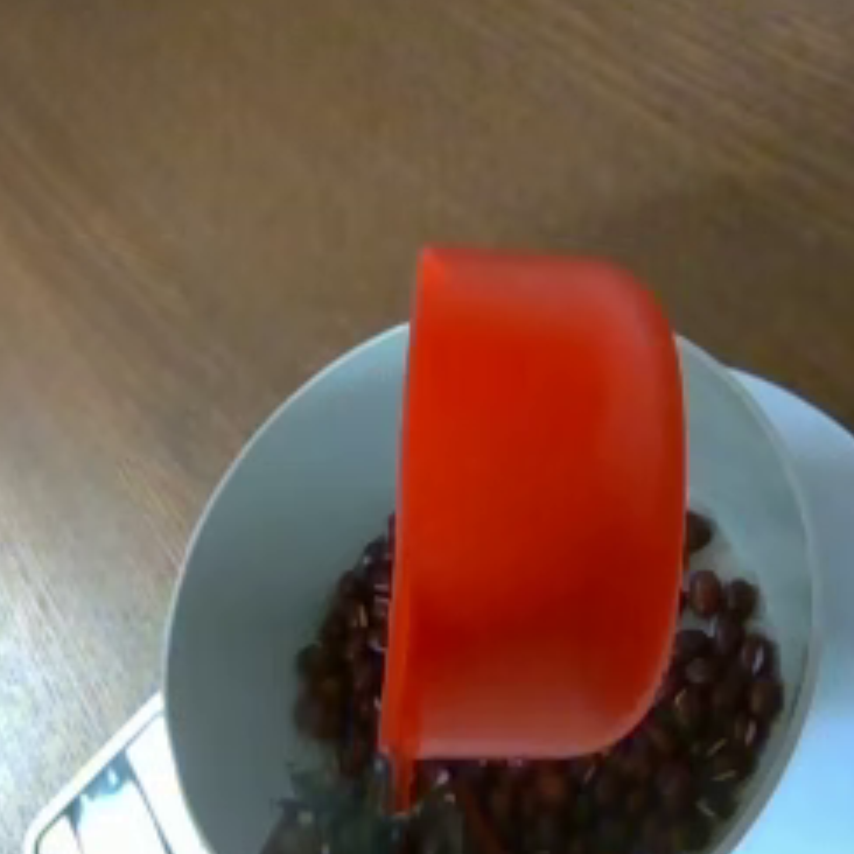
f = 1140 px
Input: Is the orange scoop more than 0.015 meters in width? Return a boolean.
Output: True
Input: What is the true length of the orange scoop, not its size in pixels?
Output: ~0.047 meters.
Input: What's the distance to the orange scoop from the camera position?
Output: ~0.098 meters.
